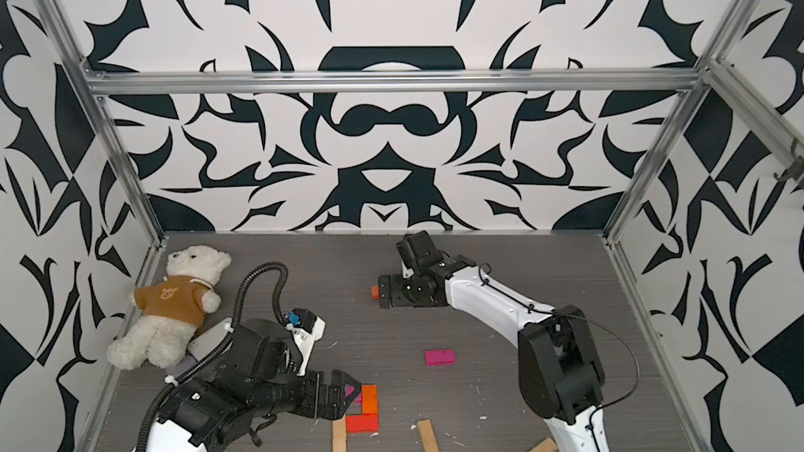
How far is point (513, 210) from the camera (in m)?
1.24
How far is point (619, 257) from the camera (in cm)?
126.3
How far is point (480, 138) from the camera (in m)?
1.07
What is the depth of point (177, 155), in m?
1.10
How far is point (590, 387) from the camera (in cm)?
62.5
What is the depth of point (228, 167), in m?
1.13
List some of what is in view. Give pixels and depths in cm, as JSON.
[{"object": "magenta block", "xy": [432, 356], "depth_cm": 100.0}, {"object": "red block", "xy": [366, 422], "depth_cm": 91.3}, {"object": "white teddy bear brown shirt", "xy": [172, 308], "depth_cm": 99.6}]
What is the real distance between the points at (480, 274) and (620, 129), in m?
0.58
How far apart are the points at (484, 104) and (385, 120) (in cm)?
21.0
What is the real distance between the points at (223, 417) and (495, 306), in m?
0.39
